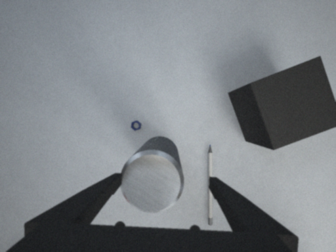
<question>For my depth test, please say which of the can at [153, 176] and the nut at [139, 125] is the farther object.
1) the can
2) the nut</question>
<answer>2)</answer>
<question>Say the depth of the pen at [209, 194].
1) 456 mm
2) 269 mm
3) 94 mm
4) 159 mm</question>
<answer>2)</answer>
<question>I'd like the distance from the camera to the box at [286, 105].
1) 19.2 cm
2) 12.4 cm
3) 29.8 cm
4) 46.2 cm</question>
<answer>1)</answer>
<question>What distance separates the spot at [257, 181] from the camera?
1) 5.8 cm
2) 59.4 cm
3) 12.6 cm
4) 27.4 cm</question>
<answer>4)</answer>
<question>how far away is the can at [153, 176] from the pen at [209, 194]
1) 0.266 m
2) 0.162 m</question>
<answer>2)</answer>
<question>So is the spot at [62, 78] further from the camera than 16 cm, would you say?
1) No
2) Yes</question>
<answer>2)</answer>
